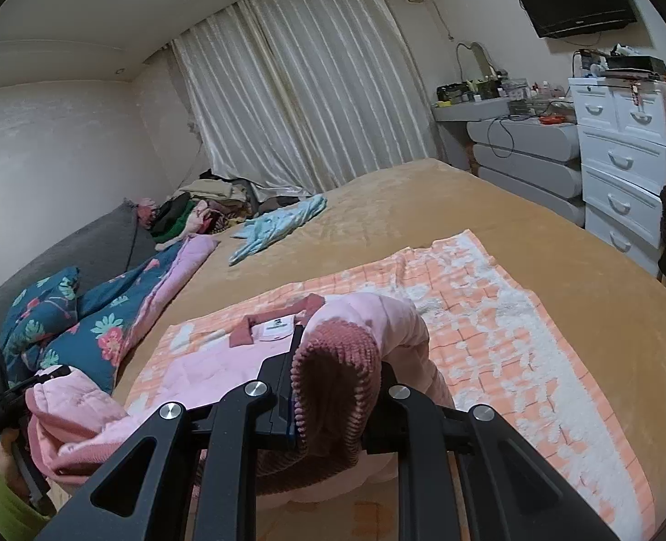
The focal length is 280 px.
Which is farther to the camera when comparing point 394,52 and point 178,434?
point 394,52

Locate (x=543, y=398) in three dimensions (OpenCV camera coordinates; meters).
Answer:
(0.261, 0.159, 0.246)

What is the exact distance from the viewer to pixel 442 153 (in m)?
2.522

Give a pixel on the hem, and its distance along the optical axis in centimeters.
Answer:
[334, 378], 7.3 centimeters

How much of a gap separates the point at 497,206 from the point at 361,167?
2114mm

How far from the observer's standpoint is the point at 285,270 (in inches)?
35.36

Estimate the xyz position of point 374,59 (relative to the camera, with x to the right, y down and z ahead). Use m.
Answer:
(0.410, -1.998, 2.088)

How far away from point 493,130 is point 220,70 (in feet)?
8.232

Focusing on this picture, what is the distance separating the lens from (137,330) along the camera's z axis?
2.765 feet

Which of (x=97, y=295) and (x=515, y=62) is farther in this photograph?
(x=515, y=62)

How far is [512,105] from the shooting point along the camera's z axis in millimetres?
1455

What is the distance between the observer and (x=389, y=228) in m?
0.863

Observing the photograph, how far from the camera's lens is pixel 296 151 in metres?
2.528

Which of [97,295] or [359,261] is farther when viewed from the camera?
[97,295]

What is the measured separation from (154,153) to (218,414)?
3.471m

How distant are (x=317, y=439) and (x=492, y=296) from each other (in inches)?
18.08

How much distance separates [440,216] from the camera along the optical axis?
791 millimetres

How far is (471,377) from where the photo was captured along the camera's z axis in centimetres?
32.9
